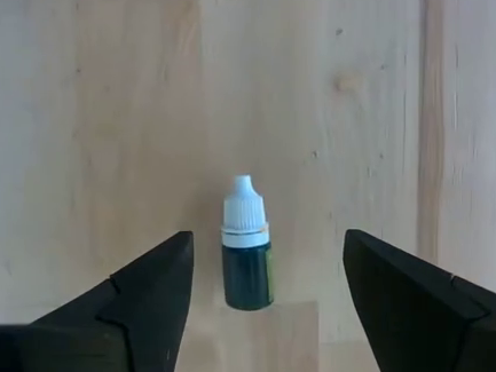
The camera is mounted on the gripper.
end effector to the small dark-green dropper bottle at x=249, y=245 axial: 2 cm
